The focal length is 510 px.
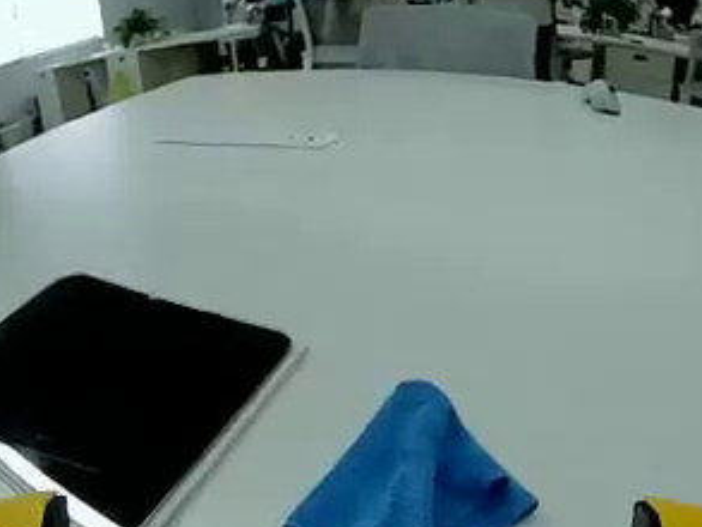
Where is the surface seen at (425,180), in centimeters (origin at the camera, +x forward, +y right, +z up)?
(51.8, 7.8, 8.6)

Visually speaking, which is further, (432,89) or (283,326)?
(432,89)

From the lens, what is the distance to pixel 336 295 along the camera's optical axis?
0.339 m

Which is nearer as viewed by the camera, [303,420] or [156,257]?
[303,420]

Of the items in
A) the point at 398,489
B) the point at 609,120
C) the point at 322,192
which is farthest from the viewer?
the point at 609,120

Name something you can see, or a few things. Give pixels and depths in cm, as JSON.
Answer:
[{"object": "crumpled blue cleaning cloth", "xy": [406, 504], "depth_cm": 17.0}]

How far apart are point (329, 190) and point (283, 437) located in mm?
315

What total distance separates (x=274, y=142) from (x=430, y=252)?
36.7cm

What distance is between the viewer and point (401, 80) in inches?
42.08

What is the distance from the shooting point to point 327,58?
230.1cm

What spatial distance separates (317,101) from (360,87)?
0.515ft

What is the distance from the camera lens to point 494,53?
44.03 inches

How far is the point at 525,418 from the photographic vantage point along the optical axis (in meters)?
0.237

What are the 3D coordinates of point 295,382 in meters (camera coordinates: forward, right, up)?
(0.267, -0.030, -0.064)

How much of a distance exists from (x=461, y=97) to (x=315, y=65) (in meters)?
1.627

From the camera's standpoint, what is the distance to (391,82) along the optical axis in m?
1.055

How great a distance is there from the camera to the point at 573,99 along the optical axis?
92.1 centimetres

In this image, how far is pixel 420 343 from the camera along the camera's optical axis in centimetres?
29.3
